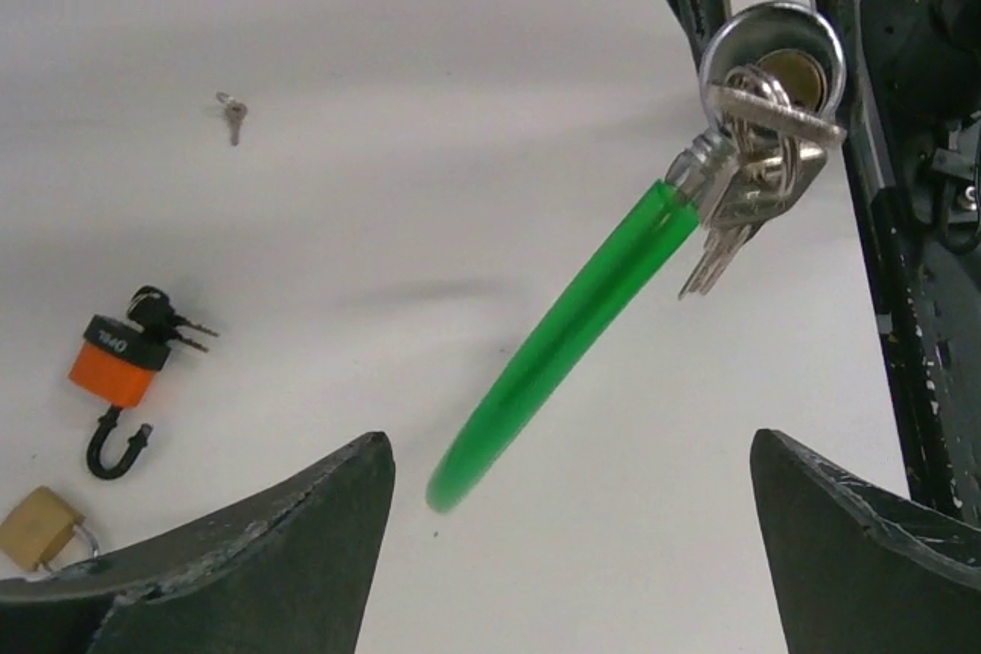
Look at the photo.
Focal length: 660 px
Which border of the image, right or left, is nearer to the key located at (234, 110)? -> left
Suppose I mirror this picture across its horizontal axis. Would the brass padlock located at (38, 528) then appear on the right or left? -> left
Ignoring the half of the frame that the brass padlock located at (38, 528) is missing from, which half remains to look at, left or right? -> left
